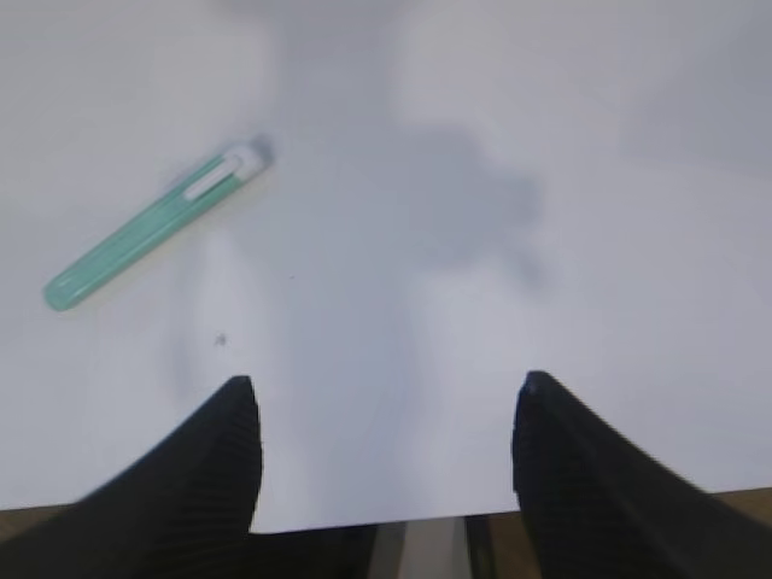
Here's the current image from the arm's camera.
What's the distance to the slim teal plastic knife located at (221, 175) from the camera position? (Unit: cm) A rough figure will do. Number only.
26
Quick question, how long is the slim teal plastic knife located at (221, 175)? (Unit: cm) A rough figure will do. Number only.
13
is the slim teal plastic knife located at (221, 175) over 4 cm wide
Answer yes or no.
No.
